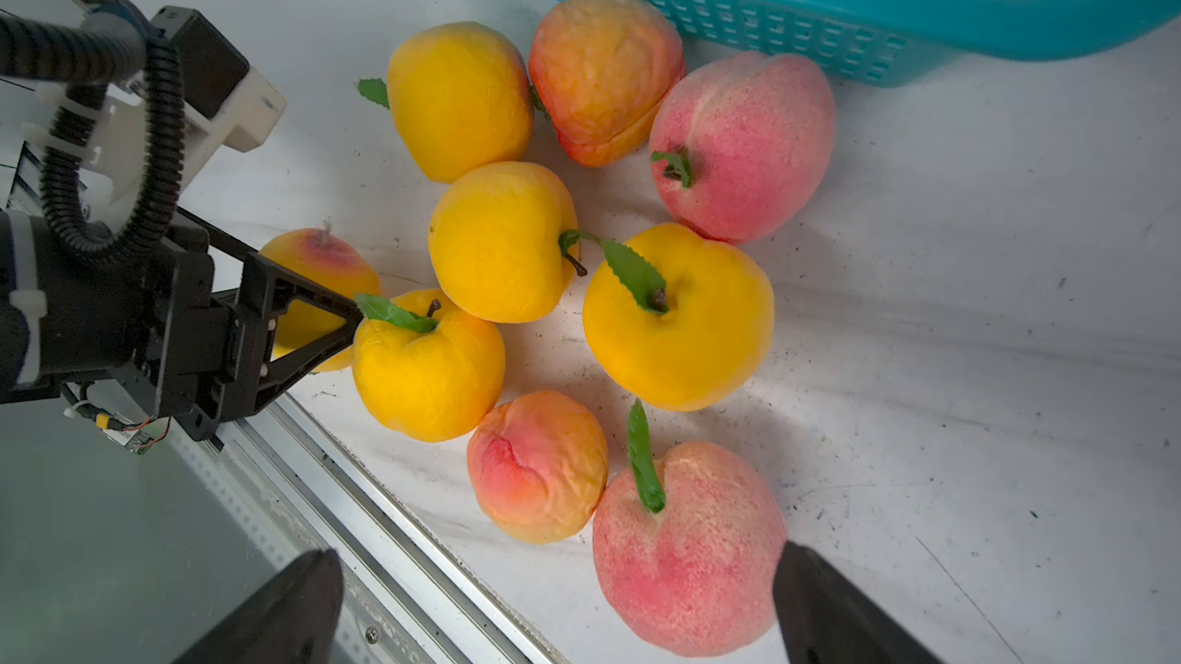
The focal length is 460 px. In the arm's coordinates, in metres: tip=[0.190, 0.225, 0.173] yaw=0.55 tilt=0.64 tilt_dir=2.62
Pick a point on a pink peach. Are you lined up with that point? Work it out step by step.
Pink peach: at (745, 118)
Going straight down, the gripper lands at: (644, 464)
Offset right in the picture: about 0.044 m
Offset up in the picture: about 0.125 m
Picture right, in the arm's axes = (cos(yaw), sin(yaw)) = (cos(0.55), sin(0.55)) = (0.853, 0.523)
Picture up, in the arm's axes = (-sin(yaw), cos(yaw)) = (-0.523, 0.853)
Move = offset right * picture right + offset up * picture up = 0.044 * (0.853, 0.523) + 0.125 * (-0.523, 0.853) = (-0.028, 0.130) m
Target = tip + move = (0.190, 0.225) + (-0.028, 0.130) = (0.162, 0.355) m
Length of the move = sqrt((-0.028)^2 + 0.130^2) = 0.133 m
Lined up (within 0.02 m)? 0.133 >= 0.02, so no
